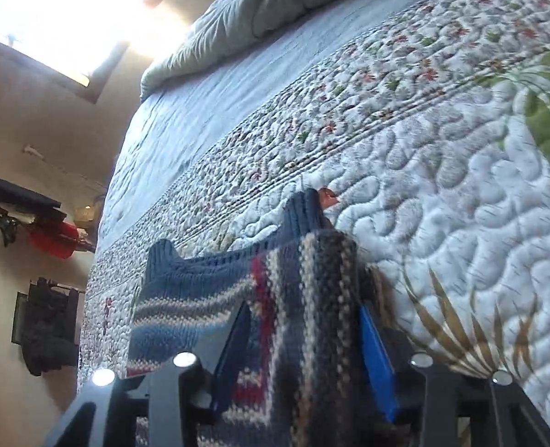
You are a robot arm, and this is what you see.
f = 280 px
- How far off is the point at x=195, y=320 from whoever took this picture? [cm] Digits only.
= 19.1
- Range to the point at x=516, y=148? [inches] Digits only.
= 4.5
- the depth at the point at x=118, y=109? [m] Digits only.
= 1.841
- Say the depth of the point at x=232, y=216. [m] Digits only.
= 0.317
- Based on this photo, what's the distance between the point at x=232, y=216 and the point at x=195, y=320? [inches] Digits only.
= 5.8
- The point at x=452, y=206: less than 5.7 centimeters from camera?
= No
